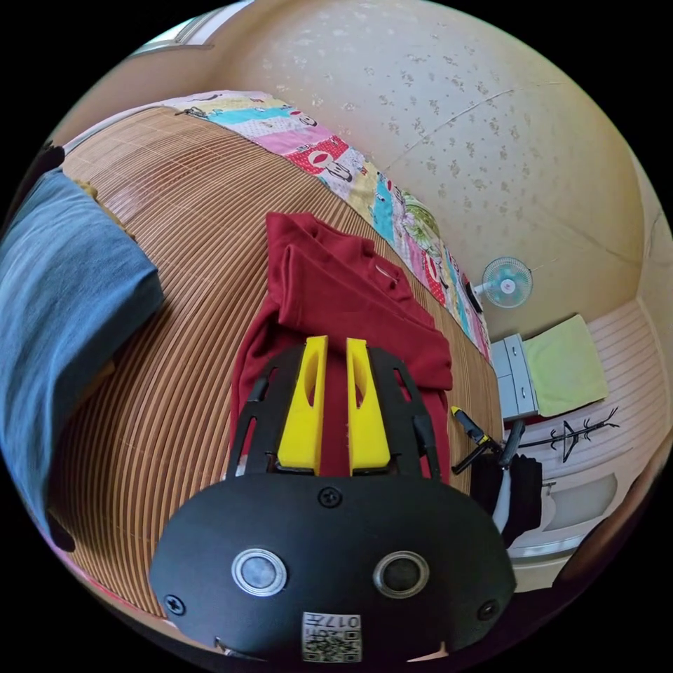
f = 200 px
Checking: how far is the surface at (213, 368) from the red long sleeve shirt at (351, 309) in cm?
22

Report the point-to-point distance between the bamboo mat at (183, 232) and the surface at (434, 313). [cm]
72

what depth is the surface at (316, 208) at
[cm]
39

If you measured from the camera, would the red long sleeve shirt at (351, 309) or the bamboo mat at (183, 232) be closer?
bamboo mat

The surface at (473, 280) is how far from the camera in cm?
145

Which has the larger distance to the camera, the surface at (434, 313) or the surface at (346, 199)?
surface at (434, 313)

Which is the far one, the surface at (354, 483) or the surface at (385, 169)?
surface at (385, 169)

